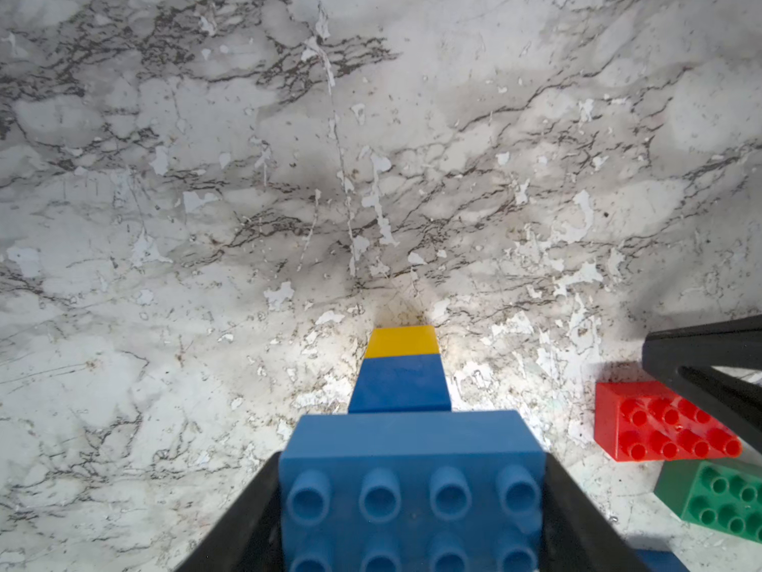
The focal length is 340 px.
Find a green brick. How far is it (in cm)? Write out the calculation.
Position in the image: (730, 497)
Edge pixels: (724, 532), (745, 463)
Size in pixels = √((745 − 724)² + (532 − 463)²) = 72 px
Physical size ≈ 3.5 cm
Distance from the camera = focal length × physical size / size in pixels = 340 × 3.5 / 72 = 16.5 cm
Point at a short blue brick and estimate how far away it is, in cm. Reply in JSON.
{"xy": [412, 492], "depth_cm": 7.5}
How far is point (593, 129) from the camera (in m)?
0.177
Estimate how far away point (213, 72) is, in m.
0.167
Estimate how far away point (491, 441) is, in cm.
7.7
